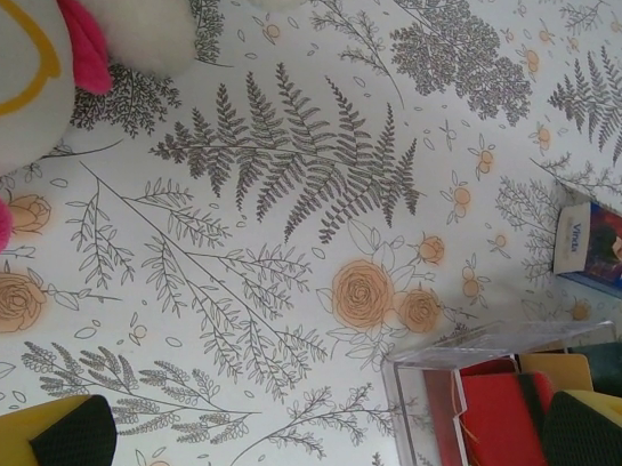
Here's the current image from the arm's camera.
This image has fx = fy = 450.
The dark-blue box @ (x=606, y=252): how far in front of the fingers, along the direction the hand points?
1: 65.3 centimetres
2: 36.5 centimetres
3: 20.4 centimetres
3
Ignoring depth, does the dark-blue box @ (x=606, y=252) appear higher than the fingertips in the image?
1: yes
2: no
1
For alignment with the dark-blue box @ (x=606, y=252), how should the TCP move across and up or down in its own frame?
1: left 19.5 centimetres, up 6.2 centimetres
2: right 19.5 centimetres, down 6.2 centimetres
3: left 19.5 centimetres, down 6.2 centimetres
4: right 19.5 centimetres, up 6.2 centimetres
2
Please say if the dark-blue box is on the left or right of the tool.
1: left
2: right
2
